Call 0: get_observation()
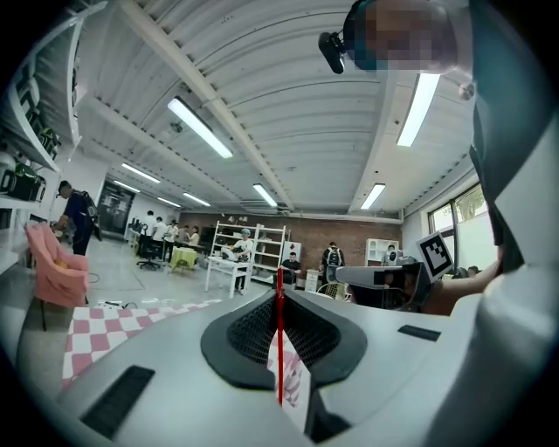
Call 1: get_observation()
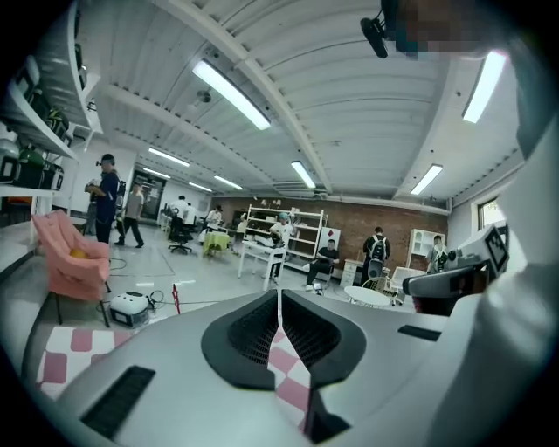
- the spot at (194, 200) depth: 5.15m
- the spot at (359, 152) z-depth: 2.15m
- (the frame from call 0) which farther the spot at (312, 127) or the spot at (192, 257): the spot at (192, 257)
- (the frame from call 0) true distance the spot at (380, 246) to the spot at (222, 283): 4.90m
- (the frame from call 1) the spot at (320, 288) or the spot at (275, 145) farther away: the spot at (275, 145)
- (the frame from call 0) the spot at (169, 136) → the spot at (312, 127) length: 2.75m
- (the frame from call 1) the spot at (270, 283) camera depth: 2.72m
